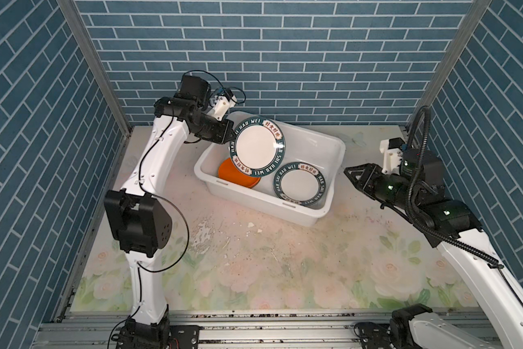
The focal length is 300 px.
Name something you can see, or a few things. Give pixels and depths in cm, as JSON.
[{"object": "aluminium base rail", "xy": [228, 338], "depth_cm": 76.5}]
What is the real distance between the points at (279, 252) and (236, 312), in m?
0.20
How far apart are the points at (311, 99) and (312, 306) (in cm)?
71.9
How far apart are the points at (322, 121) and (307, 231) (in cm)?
51.7
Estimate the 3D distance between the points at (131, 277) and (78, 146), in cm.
54.0
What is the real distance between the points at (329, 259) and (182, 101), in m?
0.62
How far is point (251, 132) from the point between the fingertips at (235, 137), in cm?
5.1
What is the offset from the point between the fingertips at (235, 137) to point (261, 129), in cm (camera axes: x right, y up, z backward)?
7.6, 2.5, -3.5
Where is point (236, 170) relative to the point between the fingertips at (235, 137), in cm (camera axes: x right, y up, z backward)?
0.4, -9.6, 0.1
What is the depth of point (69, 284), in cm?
88.4
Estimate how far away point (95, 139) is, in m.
1.05
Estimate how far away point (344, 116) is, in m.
1.24
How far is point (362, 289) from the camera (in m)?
0.84
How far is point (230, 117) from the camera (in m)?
1.06
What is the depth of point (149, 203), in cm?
50.8
